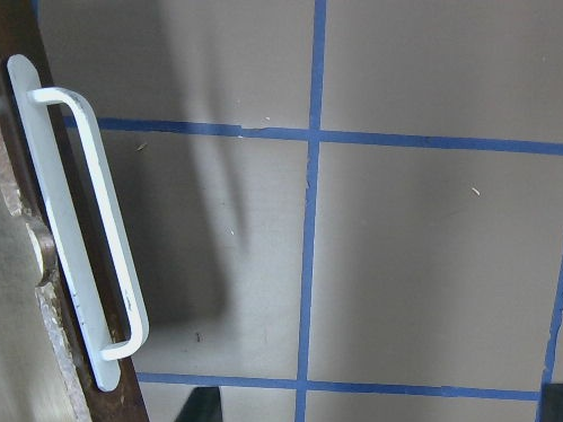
<question>Relative to my fingertips, how far to the side is the handle at (33, 98)?
Options: right 0.191 m | left 0.191 m</question>
<answer>left 0.191 m</answer>
<question>How far above or below the gripper's pointing line is the handle at (33, 98) in the wrist camera image?
Options: up 0.104 m | down 0.104 m</question>
<answer>up 0.104 m</answer>
<question>Looking down the gripper's axis, how far ahead of the tips is the handle at (33, 98)?
Options: 0.160 m | 0.047 m | 0.025 m | 0.086 m</question>
<answer>0.160 m</answer>
